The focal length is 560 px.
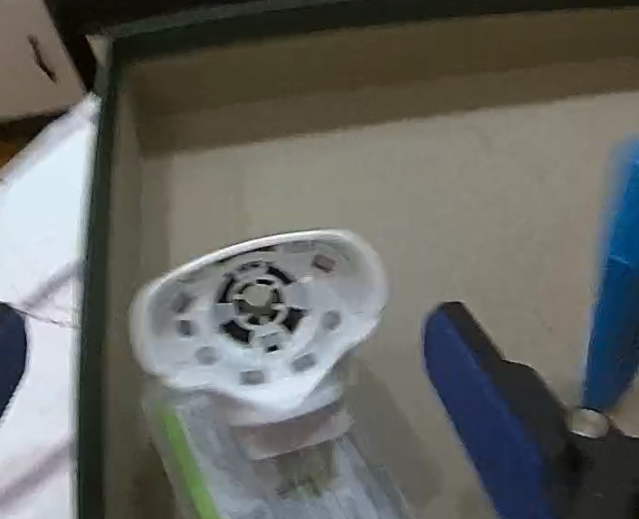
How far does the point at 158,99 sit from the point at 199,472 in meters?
0.15

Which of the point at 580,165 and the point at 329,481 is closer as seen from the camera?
the point at 329,481

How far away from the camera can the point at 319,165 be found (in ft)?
0.76

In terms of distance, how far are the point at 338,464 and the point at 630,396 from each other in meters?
0.12

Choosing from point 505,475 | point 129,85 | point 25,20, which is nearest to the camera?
point 505,475

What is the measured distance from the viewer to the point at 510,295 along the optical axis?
0.21 m

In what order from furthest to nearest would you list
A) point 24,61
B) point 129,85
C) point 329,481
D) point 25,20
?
1. point 24,61
2. point 25,20
3. point 129,85
4. point 329,481

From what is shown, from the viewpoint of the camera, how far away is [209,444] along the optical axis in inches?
6.10

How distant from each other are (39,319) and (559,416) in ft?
0.64

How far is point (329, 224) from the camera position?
0.727ft

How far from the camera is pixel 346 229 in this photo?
22.1 cm

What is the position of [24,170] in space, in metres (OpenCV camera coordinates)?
(-0.141, -0.040, 0.239)

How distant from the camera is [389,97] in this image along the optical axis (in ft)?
0.80

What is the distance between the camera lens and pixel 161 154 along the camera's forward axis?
0.769 feet

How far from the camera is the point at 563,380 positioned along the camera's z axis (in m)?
0.19

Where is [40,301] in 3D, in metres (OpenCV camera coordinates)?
(-0.113, 0.021, 0.210)

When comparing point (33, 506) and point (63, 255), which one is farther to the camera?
point (63, 255)

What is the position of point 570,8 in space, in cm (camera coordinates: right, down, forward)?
(12.3, -10.9, 22.4)

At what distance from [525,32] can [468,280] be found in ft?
0.39

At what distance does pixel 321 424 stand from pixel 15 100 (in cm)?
113.1

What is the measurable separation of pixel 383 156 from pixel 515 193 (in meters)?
0.06

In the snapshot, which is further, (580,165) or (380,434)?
(580,165)

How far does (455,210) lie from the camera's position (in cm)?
22.4
